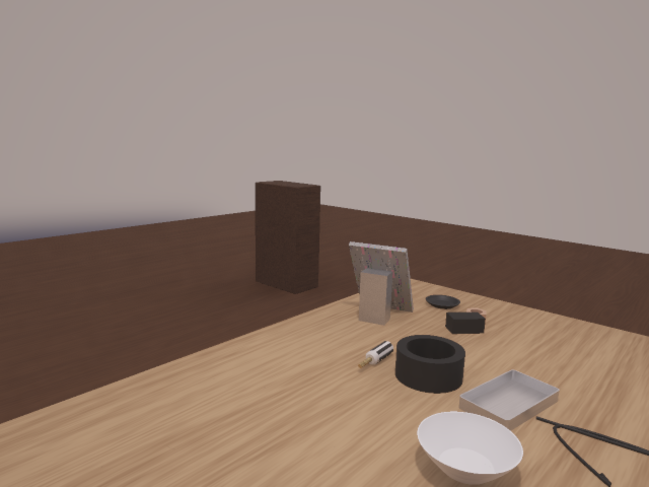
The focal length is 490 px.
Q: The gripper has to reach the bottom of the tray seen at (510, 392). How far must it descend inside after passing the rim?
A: 0.6 inches
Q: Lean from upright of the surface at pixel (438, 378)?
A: 0 degrees
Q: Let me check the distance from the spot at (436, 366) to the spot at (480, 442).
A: 5.5 inches
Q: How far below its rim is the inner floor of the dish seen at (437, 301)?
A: 0.3 inches
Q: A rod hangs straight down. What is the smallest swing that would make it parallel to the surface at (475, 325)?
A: 0 degrees
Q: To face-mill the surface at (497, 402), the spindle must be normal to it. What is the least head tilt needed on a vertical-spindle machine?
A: 0 degrees
